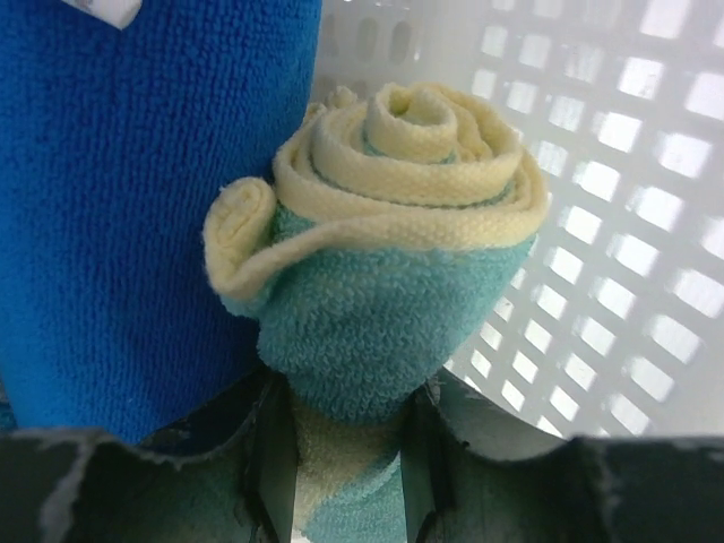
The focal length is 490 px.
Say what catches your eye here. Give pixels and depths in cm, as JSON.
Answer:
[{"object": "white basket", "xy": [661, 226], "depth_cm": 20.2}, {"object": "rolled yellow-and-teal towel", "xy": [401, 260], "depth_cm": 8.1}, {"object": "royal blue towel", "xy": [118, 204], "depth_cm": 8.9}]

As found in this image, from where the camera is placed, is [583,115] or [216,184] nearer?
[216,184]

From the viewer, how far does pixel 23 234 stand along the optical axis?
0.295 ft

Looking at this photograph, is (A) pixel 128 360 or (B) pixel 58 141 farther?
(A) pixel 128 360

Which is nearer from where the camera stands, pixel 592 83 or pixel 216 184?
pixel 216 184

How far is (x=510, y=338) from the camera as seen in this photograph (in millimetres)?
217

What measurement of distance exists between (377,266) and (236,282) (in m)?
0.025

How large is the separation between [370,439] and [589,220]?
0.440 ft

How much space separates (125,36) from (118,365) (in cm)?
7.0

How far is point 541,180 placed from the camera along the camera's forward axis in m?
0.093

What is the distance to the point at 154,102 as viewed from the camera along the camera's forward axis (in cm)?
8.0

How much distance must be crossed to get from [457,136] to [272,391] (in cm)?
6.0

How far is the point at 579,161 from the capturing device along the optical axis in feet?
0.581

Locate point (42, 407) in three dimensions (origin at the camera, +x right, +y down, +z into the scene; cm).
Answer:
(-7.9, 3.4, 11.8)

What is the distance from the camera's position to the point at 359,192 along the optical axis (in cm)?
8.5

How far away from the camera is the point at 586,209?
0.189 metres

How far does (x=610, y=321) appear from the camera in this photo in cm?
22.5

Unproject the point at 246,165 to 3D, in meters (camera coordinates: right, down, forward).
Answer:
(-0.022, -0.020, 0.092)
